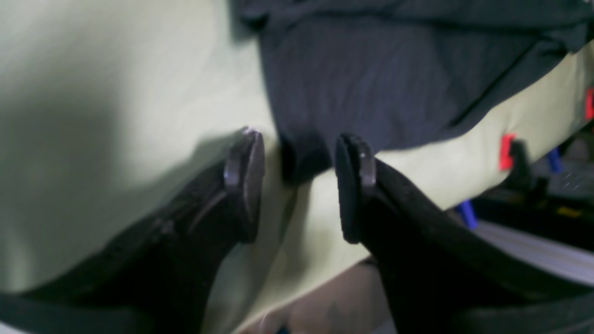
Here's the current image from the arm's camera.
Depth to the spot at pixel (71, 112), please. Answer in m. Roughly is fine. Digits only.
0.08

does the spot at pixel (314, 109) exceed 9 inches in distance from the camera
no

